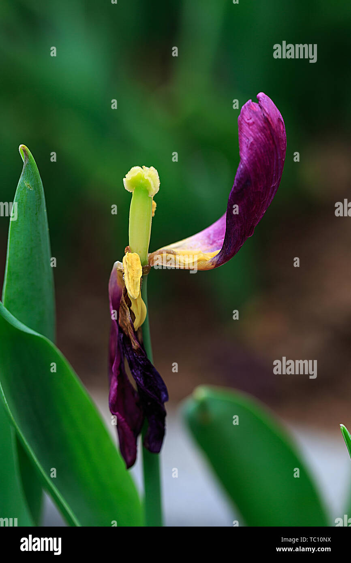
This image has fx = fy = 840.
* **depth order the drooping purple petal located at column 120, row 380 vs the green leaf located at column 253, row 460 - farther:** The green leaf.
* **the flower located at column 182, row 255 length:** 11 cm.
* **larger of pair the drooping purple petal located at column 120, row 380 and the yellow flower part located at column 134, row 286:** The drooping purple petal.
